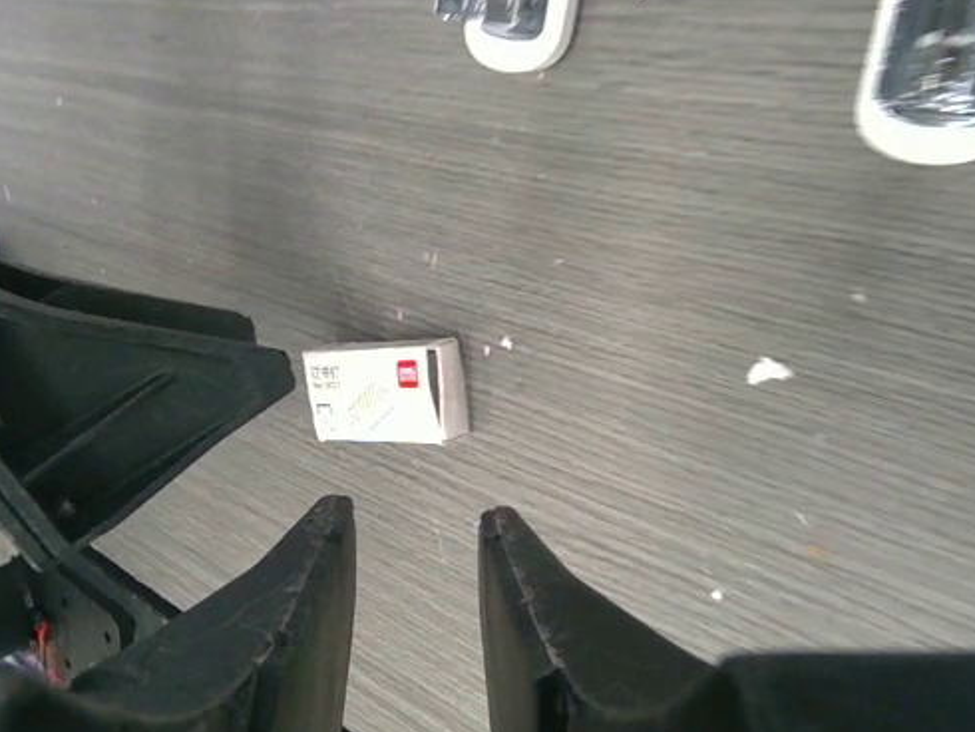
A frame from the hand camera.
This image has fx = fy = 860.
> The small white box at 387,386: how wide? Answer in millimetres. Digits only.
31
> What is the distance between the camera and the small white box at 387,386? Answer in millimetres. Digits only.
266
